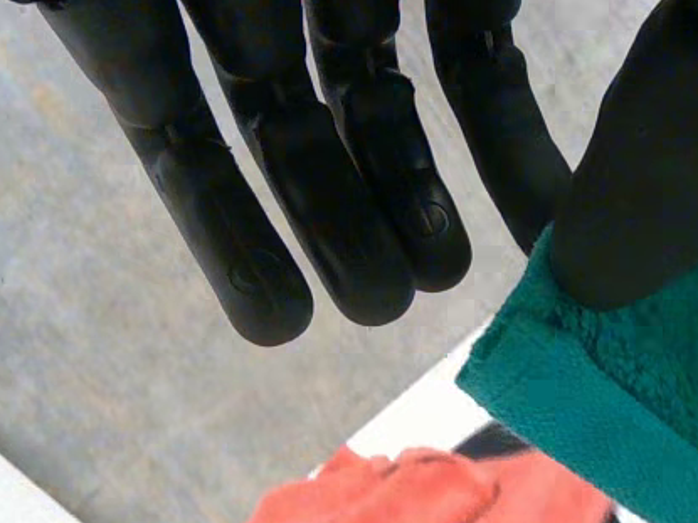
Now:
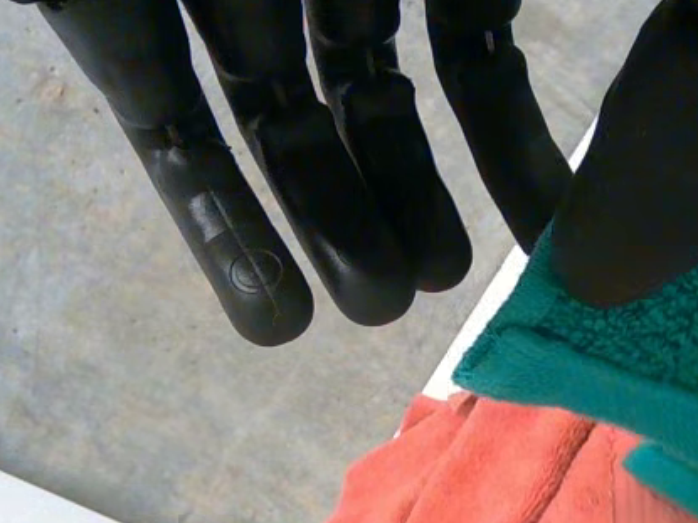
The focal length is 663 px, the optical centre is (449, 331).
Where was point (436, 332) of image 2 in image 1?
[376, 394]
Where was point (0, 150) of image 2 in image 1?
[51, 125]
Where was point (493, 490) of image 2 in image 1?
out of view
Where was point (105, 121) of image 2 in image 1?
hidden
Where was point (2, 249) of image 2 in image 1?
[19, 207]
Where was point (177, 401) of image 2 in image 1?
[126, 386]
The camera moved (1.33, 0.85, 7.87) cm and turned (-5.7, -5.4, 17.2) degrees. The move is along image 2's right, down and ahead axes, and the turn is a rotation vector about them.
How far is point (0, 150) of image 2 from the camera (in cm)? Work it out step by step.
Same point in image 1: (51, 125)
Lens distortion: small
With the camera's turn undone = (51, 125) rotated by (5.7, 5.4, -17.2) degrees = (71, 181)
Shift in x = 71 - 0 = 71 px
Pixels from centre = 71 - 449 = -378 px
Depth = (focal length * move right - pixels from centre * move ahead) / shift = (663 * 1.33 - (-378) * 7.87) / 71 = (881.79 - (-2974.86)) / 71 = 3856.65 / 71 = 54.3 cm
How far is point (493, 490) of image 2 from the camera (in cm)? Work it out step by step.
Same point in image 1: out of view, so can't triangulate
Estimated depth ≈ 33.2 cm
